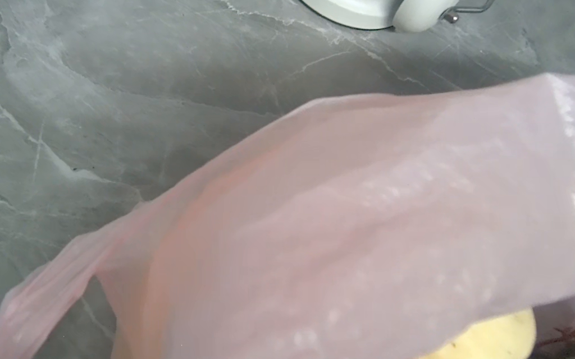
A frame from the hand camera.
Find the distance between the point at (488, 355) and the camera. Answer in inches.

Around 6.4 inches

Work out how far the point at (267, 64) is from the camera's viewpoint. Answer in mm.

Around 254 millimetres

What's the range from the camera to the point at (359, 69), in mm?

Around 282 millimetres

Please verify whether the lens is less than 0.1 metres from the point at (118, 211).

No

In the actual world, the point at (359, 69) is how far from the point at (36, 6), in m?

Around 0.220 metres

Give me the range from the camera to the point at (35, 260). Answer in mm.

Around 158 millimetres

